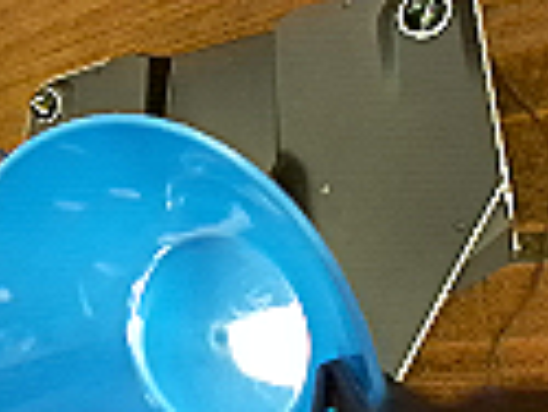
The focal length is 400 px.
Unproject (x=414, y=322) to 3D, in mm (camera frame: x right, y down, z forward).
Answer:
(131, 109, 365)

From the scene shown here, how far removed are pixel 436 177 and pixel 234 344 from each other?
0.298 m

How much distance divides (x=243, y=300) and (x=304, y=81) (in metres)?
0.352

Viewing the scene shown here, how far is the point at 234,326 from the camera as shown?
174mm

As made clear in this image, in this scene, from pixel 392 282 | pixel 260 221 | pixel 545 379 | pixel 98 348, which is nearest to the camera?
pixel 260 221

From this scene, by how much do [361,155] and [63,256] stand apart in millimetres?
325

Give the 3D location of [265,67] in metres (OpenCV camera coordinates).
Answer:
(-0.011, -0.188, 0.539)

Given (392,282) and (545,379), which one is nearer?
(392,282)

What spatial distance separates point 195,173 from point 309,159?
1.026 ft

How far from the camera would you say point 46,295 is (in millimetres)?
167

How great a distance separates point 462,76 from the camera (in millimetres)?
402

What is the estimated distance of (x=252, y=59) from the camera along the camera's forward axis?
554 millimetres

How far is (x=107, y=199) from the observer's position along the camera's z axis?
159mm

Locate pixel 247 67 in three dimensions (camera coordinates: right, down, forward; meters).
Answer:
(-0.036, -0.193, 0.553)

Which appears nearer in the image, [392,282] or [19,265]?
[19,265]

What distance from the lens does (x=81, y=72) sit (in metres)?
0.615

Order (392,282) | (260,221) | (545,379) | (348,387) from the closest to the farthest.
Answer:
(348,387)
(260,221)
(392,282)
(545,379)

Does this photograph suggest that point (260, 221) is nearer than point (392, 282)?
Yes

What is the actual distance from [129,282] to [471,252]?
31.1 centimetres

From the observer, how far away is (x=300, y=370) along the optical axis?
160 millimetres

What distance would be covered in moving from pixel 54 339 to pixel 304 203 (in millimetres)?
297

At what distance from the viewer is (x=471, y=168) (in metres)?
0.383

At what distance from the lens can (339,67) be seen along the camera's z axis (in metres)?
0.453
